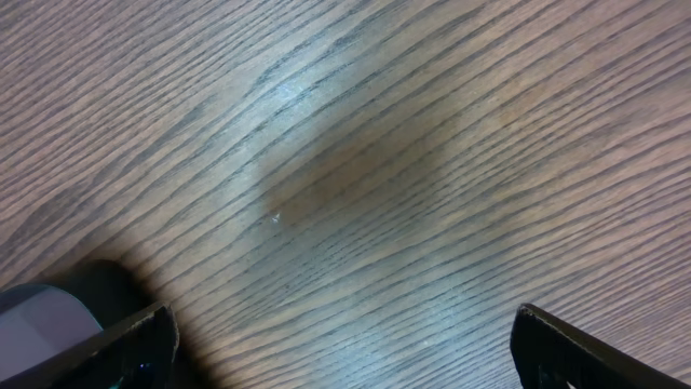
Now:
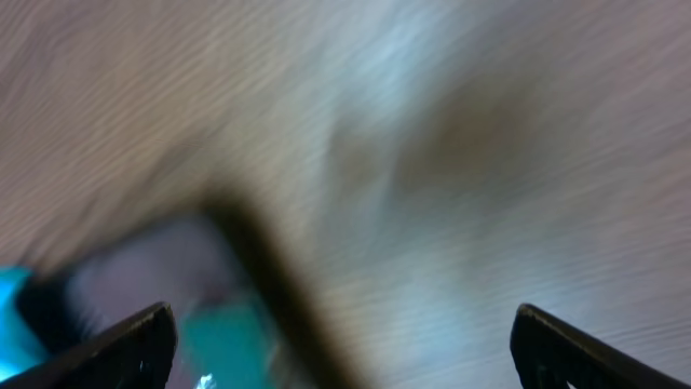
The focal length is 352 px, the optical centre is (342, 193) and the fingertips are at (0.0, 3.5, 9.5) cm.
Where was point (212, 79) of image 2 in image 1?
[82, 137]
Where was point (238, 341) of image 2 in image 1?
out of view
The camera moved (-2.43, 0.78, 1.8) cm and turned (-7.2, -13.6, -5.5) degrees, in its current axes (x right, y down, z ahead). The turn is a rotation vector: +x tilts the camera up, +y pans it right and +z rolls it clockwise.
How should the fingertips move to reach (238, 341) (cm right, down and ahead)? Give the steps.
Match in image 1: out of view, so can't triangulate
Depth by eye ~ 23.3 cm
Right of the camera ~ -7.0 cm
Down from the camera ~ 9.9 cm
From the fingertips = (right, down, depth) - fingertips = (-7.0, 9.9, 23.3) - (0.0, 3.5, 9.5) = (-7.0, 6.4, 13.8) cm
Between the fingers? no
